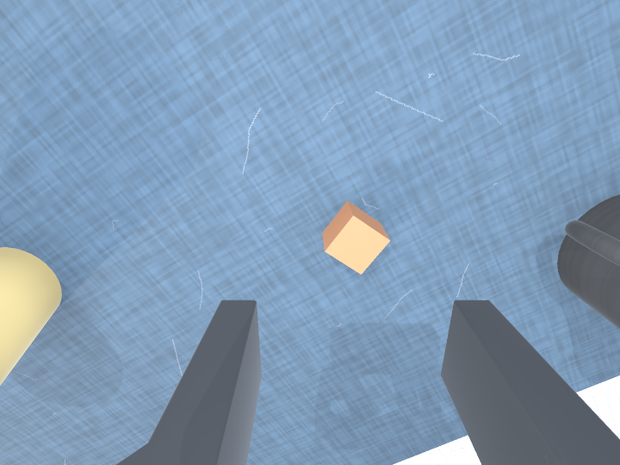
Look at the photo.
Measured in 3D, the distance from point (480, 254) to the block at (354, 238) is four inches.
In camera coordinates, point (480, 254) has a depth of nine inches.
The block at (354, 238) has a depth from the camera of eight inches.
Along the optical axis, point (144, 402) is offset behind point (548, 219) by two inches.
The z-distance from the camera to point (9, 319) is seven inches.
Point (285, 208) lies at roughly nine inches from the camera.
